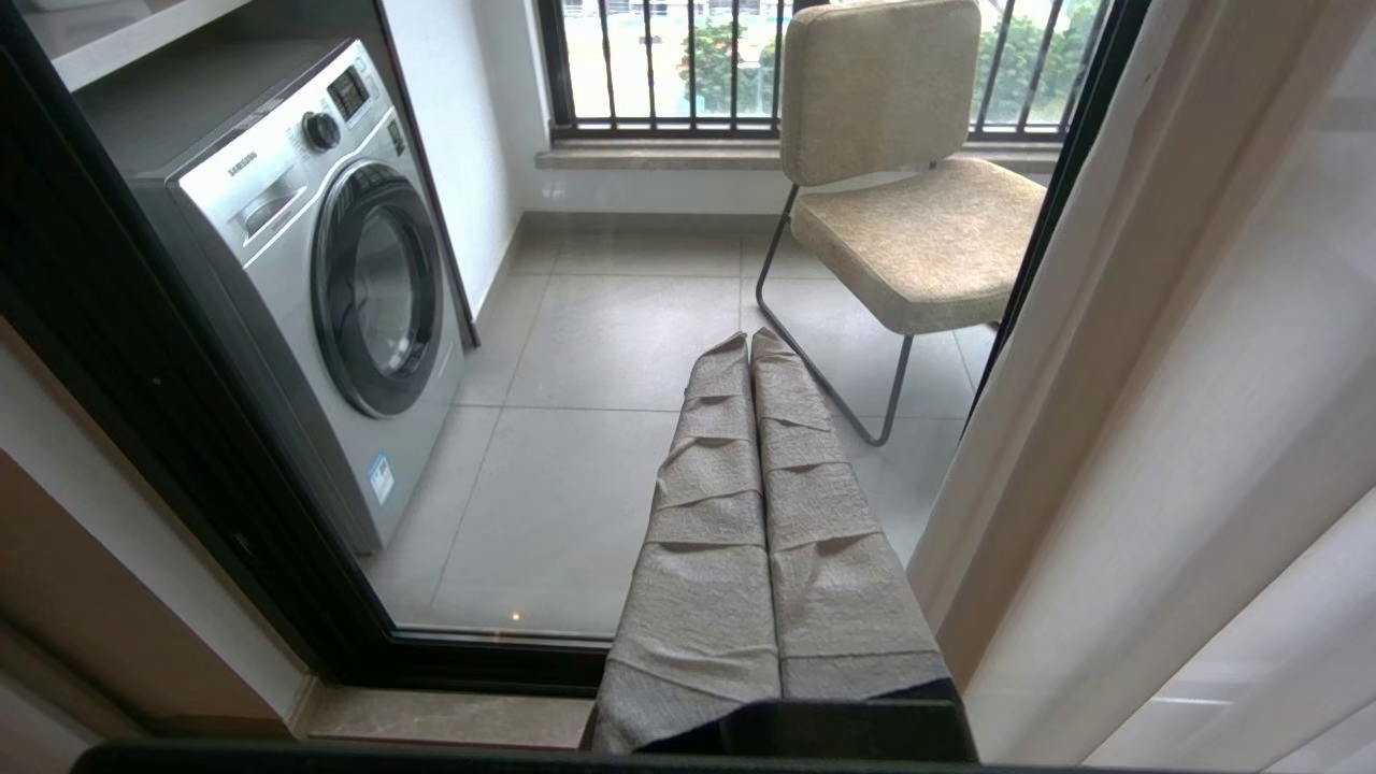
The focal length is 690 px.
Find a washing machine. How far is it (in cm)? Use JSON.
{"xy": [251, 132], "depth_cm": 97.1}
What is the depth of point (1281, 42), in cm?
29.8
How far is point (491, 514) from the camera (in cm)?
147.3
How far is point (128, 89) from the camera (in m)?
1.043
